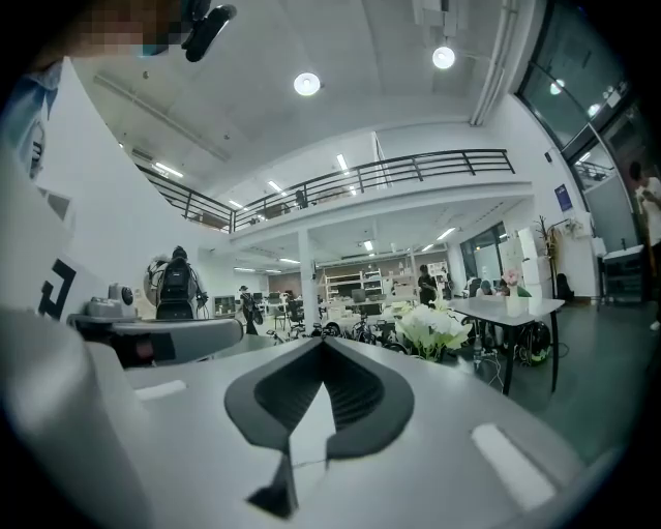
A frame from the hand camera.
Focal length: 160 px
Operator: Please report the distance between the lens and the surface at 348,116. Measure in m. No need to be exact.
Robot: 3.03 meters
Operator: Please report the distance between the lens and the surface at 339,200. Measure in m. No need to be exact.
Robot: 2.93 meters
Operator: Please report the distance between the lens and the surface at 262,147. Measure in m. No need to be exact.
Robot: 3.73 meters
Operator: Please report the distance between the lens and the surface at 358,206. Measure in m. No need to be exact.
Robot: 2.89 meters
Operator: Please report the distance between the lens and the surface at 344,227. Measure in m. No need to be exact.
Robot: 3.42 meters
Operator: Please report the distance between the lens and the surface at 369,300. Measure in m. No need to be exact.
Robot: 2.77 meters
